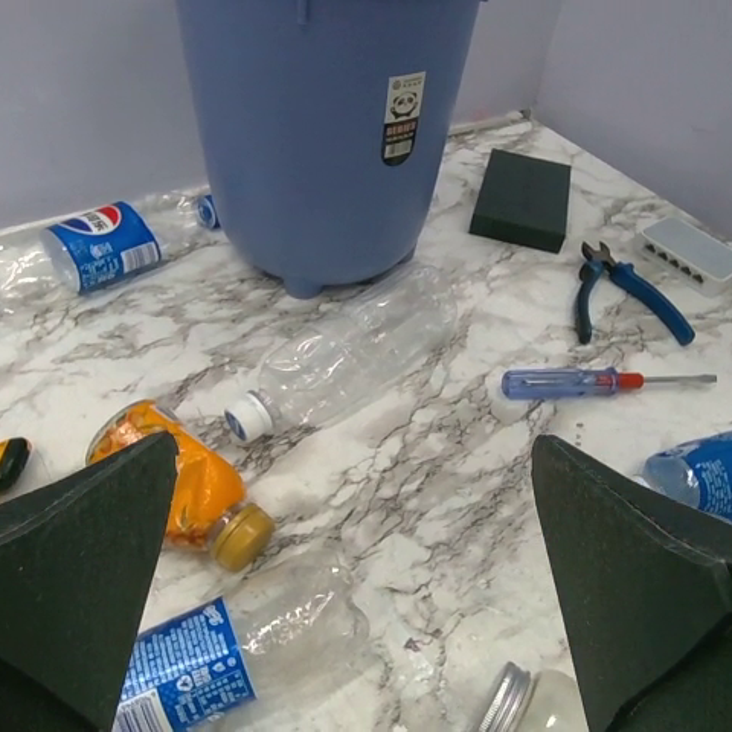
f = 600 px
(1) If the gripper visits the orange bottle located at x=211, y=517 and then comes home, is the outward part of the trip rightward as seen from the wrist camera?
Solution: no
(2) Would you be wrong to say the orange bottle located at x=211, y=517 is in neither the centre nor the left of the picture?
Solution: yes
